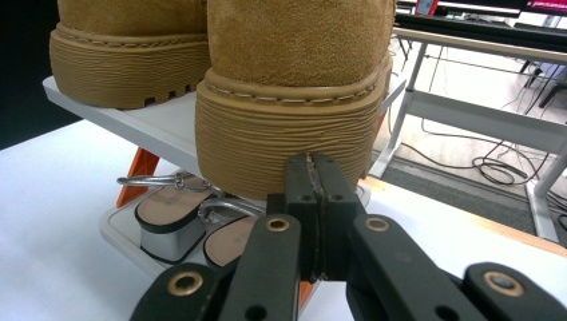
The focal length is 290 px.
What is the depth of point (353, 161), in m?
0.129
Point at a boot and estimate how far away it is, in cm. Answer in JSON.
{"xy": [129, 44], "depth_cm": 18.4}
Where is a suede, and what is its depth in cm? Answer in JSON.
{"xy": [286, 43], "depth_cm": 11.6}
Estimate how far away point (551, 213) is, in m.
1.405
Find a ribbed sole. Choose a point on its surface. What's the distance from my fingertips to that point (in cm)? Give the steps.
Where the fingertips would meet: at (305, 177), depth ~ 11.2 cm
Ribbed sole: at (125, 72), depth ~ 18.7 cm
Forward = object depth - fingertip depth = 18.7 - 11.2 = 7.5 cm
Right of the fingertips ~ -11.1 cm
Down from the fingertips ~ -6.3 cm
Straight-line distance = sqrt(forward**2 + right**2 + down**2) = sqrt(7.5**2 + (-11.1)**2 + (-6.3)**2) = 14.8 cm
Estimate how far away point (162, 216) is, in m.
0.270
